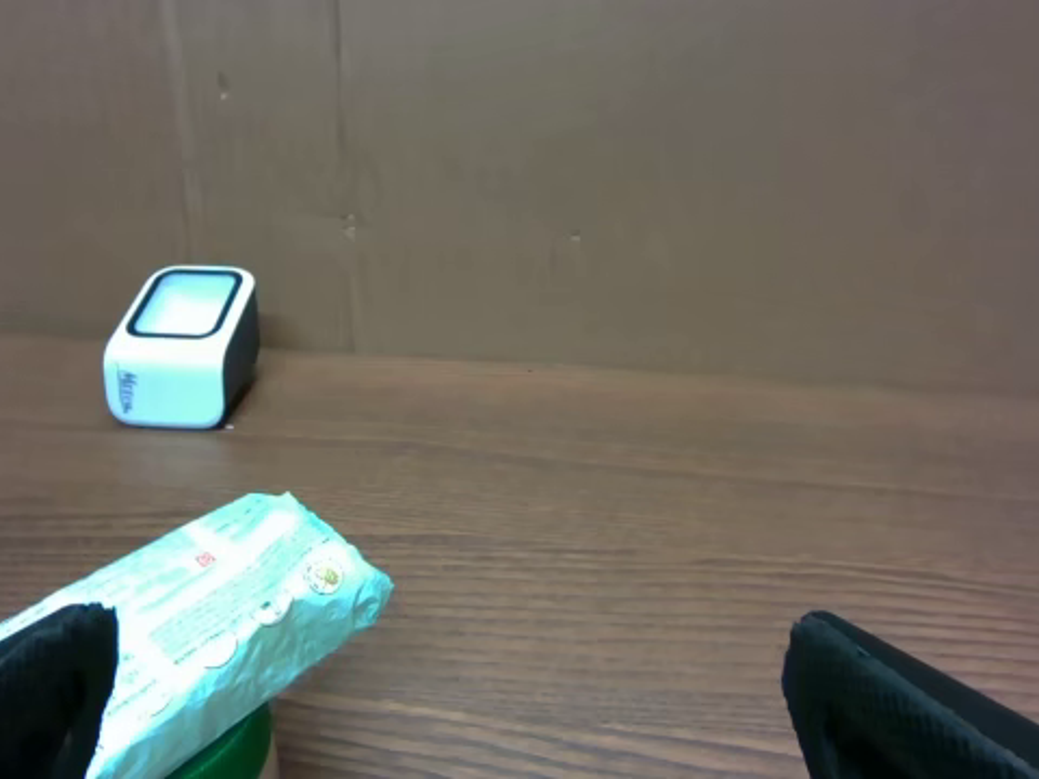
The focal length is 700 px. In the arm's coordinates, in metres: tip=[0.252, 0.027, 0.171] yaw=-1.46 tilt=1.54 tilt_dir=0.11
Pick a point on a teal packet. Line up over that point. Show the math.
Teal packet: pixel (250, 591)
Spot straight below the gripper: below the image
Error right in the image ≈ -0.059 m
Error up in the image ≈ 0.087 m
Image right, in the arm's axes = (cos(yaw), sin(yaw)) = (cos(-1.46), sin(-1.46)) = (0.111, -0.994)
Image up, in the arm's axes = (-sin(yaw), cos(yaw)) = (0.994, 0.111)
Move = error right × image right + error up × image up = -0.059 × (0.111, -0.994) + 0.087 × (0.994, 0.111) = (0.080, 0.068) m
Goal = tip + move = (0.252, 0.027) + (0.080, 0.068) = (0.332, 0.095) m
Length of the move = √(0.080² + 0.068²) = 0.105 m
Lined up before moving (within 0.02 m)? 0.105 ≥ 0.02, so no
